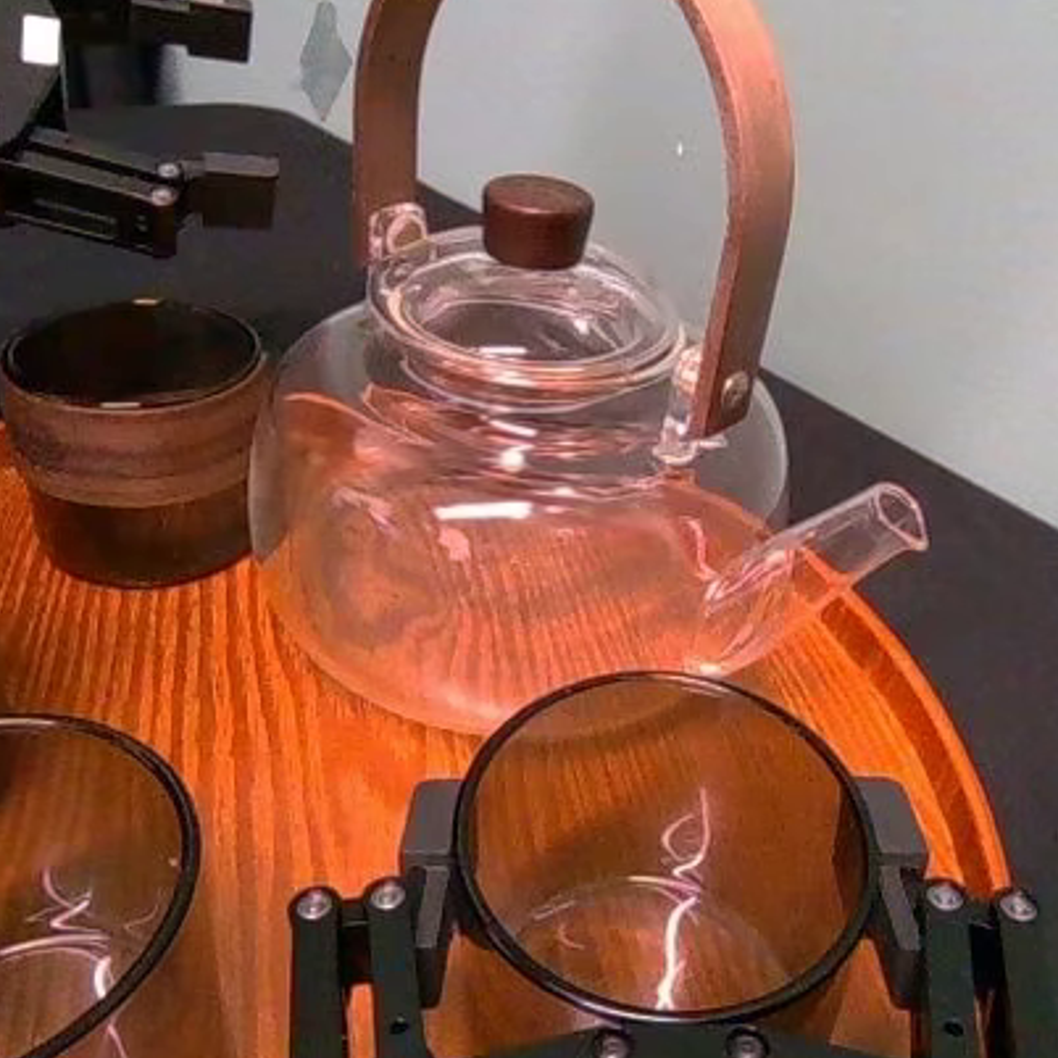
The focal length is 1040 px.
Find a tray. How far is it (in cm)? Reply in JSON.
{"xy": [303, 775], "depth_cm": 24.1}
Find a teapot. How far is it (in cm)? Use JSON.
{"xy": [519, 480], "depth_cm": 23.0}
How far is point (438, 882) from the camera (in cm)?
15.7
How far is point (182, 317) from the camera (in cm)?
30.9
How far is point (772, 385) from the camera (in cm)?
46.7
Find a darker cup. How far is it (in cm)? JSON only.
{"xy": [122, 475], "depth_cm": 26.6}
